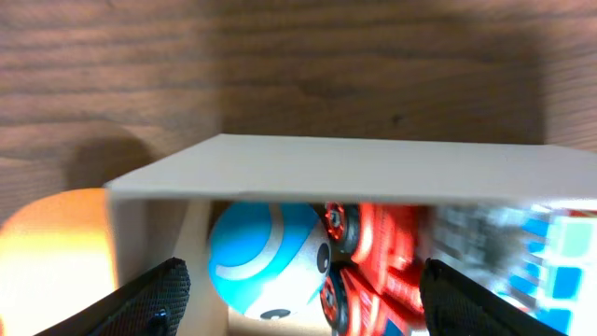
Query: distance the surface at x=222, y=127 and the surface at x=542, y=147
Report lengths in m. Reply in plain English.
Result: Roughly 0.175 meters in a straight line.
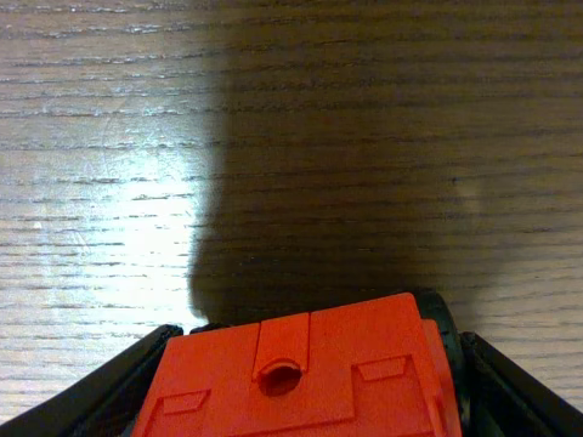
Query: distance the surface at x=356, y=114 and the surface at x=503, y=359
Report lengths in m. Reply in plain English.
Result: Roughly 0.057 meters in a straight line.
